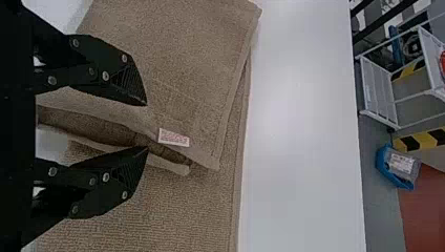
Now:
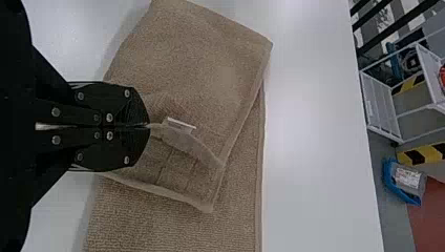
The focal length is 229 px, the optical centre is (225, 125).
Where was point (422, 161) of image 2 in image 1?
[417, 147]
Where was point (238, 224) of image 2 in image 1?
[216, 192]
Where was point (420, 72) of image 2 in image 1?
[421, 58]
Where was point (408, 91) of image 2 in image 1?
[408, 77]
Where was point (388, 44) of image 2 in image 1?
[391, 27]
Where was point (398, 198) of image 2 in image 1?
[390, 183]
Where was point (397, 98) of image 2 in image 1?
[396, 83]
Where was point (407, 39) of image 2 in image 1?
[411, 22]
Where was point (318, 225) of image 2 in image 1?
[300, 197]
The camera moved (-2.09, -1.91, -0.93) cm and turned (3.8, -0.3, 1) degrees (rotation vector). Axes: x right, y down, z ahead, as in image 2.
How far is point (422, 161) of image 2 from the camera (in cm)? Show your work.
Same point in image 1: (417, 147)
Lens distortion: small
With the camera's turn undone = (417, 147) rotated by (-3.8, 0.3, -1) degrees = (421, 159)
Disparity in y = 159 - 161 = -2 px, too small to triangulate
Depth: about 172.3 cm
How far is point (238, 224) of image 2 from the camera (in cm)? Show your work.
Same point in image 1: (216, 192)
Lens distortion: small
With the camera's turn undone = (216, 192) rotated by (-3.8, 0.3, -1) degrees = (218, 209)
Disparity in x = 218 - 238 = -20 px
Pixels from centre = 218 - 225 = -7 px
Depth = (focal length * move right - pixels from centre * move ahead) / disparity = (229 * (-2.09) - (-7) * (-0.93)) / (-20) = (-478.61 - 6.51) / (-20) = -485.12 / (-20) = 24.3 cm
